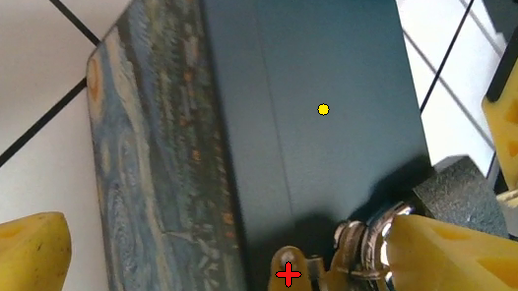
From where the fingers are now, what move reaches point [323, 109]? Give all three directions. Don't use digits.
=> one inch right; one inch up; one inch forward
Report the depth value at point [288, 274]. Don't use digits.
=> three inches
